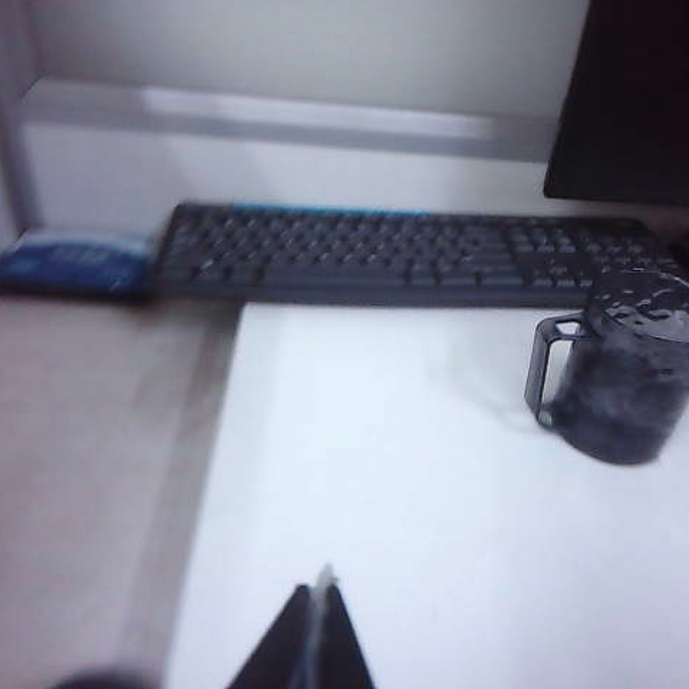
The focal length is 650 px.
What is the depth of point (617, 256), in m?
0.566
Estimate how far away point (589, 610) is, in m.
0.321
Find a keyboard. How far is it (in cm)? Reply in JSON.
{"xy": [402, 256], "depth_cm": 53.7}
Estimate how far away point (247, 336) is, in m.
0.469
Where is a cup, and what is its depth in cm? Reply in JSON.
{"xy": [627, 369], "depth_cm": 37.6}
